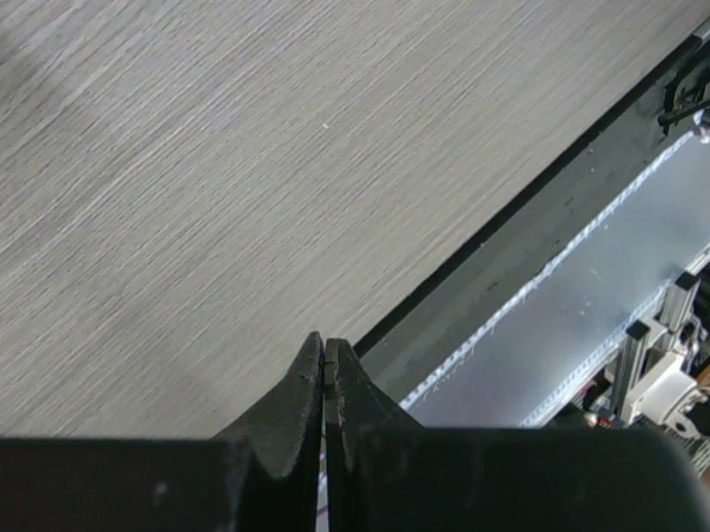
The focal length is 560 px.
the point at x=547, y=99 z-depth (mm): 376
the point at x=472, y=20 depth from viewpoint (mm): 291
the point at x=145, y=472 camera range (mm): 32
more distant of the point at x=216, y=351 / the point at x=466, y=460: point at x=216, y=351
the point at x=216, y=351 to the point at x=466, y=460 straight line (mm): 296
the point at x=230, y=276 or the point at x=575, y=121 nearer camera: point at x=230, y=276
